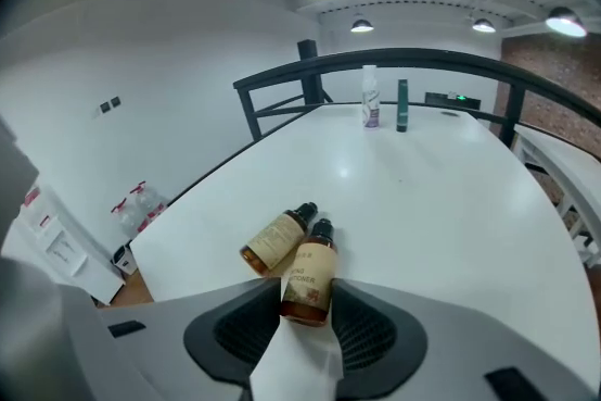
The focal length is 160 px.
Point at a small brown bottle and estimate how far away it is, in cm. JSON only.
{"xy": [305, 304], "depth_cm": 9.3}
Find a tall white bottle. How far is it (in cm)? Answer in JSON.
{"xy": [370, 88], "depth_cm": 29.5}
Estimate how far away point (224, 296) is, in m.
0.069
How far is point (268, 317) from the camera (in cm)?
8.7
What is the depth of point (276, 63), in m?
2.683
